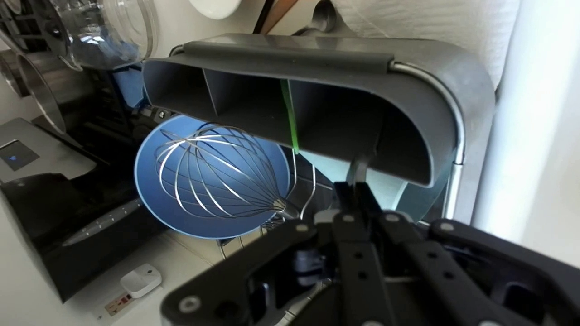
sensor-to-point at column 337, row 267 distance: 9.4 cm
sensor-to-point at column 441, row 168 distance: 18.5 cm
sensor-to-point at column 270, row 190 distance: 36.5 cm
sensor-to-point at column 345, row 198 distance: 14.8 cm
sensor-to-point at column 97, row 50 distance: 53.4 cm
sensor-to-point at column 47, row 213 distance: 53.0 cm
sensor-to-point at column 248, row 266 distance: 9.8 cm
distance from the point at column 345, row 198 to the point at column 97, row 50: 54.8 cm
